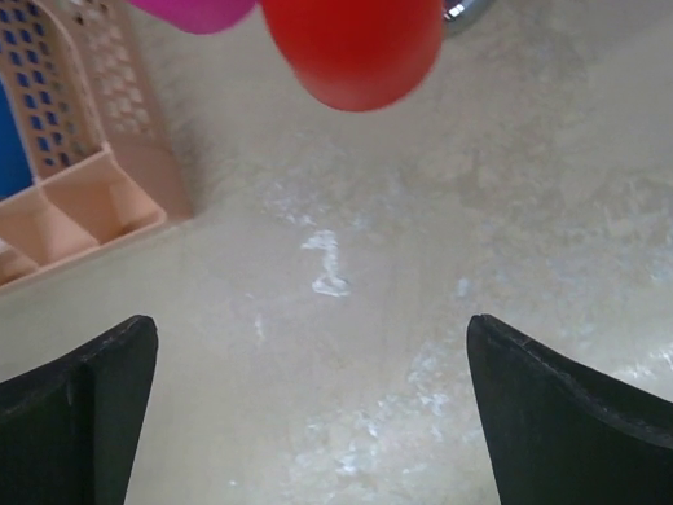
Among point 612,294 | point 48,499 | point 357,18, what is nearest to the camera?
point 48,499

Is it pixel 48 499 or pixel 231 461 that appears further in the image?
pixel 231 461

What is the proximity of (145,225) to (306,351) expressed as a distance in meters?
0.201

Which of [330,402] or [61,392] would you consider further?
[330,402]

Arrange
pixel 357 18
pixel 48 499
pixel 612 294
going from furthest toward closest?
pixel 612 294 > pixel 357 18 > pixel 48 499

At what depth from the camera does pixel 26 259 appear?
0.539m

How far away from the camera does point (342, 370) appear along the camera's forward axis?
1.627 feet

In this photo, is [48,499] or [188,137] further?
[188,137]

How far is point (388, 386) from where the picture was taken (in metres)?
0.484

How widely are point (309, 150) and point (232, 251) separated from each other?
0.118m

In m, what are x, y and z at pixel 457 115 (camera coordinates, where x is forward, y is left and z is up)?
(0.448, -0.095, 0.107)

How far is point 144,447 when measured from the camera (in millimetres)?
572

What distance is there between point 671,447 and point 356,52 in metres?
0.189

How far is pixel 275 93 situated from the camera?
494 mm

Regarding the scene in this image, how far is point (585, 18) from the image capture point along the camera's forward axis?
0.414 metres

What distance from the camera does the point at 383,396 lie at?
486mm

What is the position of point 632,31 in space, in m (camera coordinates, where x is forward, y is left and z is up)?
(0.406, -0.209, 0.156)

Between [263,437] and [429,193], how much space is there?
273mm

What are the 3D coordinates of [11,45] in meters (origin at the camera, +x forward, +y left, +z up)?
(0.493, 0.291, 0.184)

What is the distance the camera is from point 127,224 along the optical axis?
55.1 cm

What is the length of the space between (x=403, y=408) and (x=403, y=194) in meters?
0.182

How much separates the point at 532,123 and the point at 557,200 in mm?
61

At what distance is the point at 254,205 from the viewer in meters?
0.510
